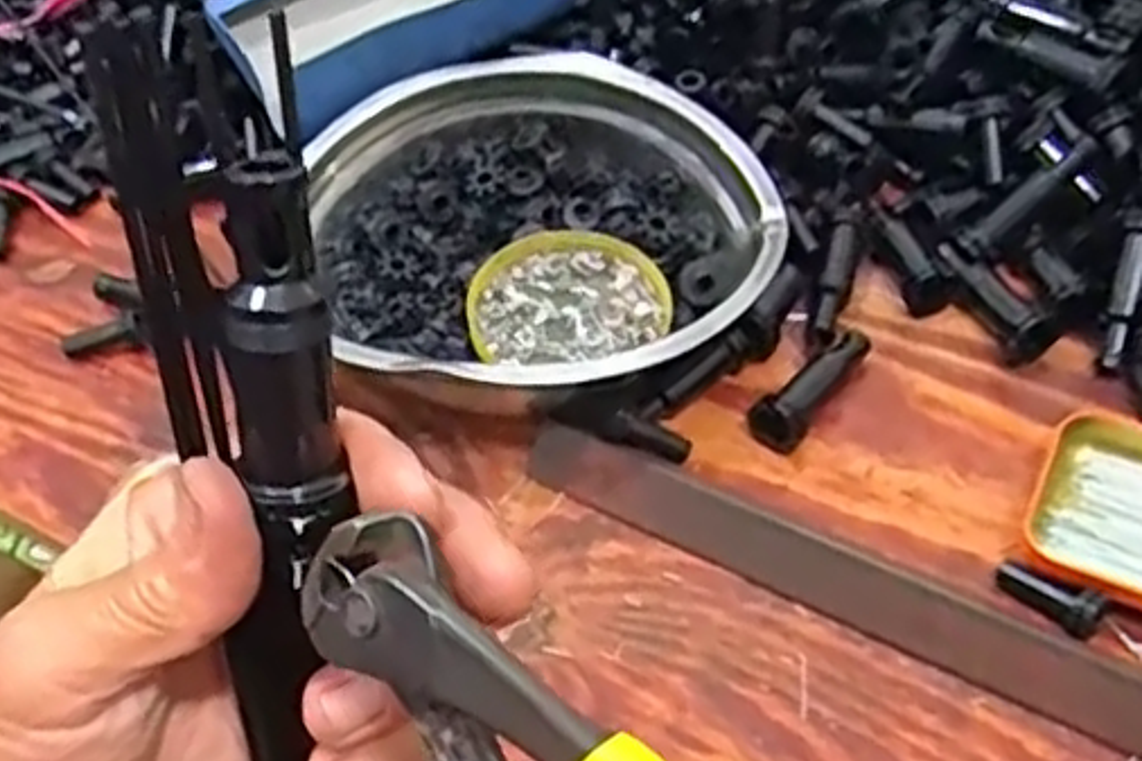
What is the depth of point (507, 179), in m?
0.52
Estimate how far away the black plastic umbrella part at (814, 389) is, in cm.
52.4
